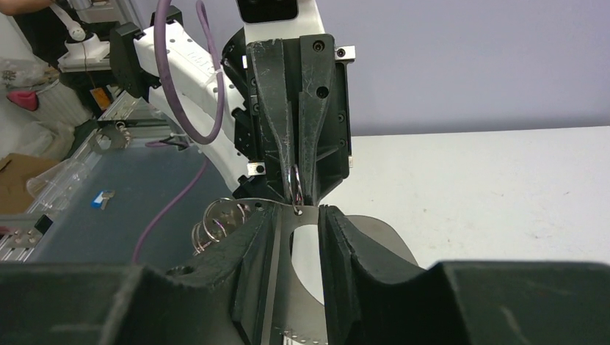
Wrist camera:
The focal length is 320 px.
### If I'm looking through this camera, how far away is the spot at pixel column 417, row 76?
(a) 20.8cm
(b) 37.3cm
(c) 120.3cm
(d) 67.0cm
d

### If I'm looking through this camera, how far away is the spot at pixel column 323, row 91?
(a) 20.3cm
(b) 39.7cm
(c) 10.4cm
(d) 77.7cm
a

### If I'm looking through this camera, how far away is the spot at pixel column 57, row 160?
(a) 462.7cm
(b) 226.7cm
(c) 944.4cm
b

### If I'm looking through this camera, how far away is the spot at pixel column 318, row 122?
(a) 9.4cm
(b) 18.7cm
b

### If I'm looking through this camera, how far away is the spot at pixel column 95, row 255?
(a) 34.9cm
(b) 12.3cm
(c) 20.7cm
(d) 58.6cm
d

